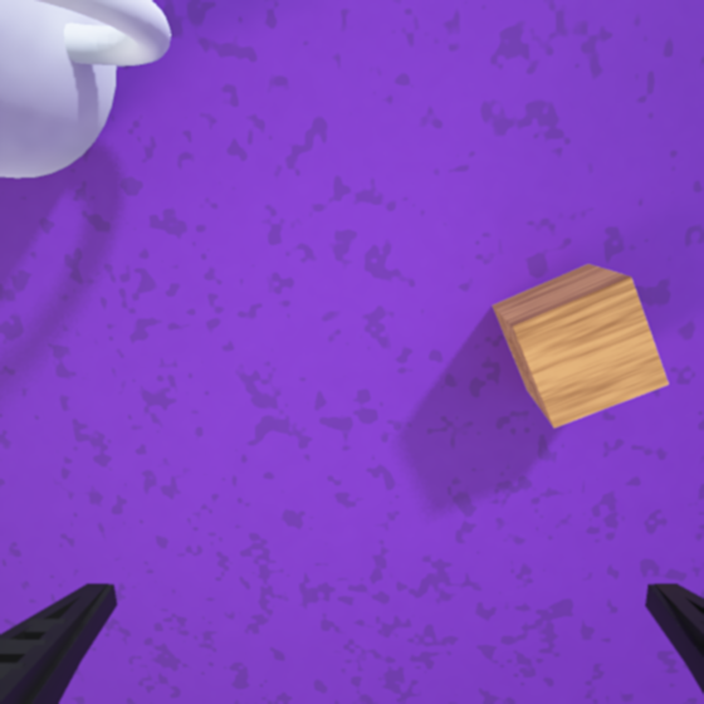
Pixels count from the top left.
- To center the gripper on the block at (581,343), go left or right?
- right
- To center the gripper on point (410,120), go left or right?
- right
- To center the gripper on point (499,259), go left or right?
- right
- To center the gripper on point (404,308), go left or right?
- right
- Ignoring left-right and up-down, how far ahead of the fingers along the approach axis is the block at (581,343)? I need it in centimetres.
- 7.3 cm
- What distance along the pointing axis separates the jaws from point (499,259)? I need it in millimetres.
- 109 mm
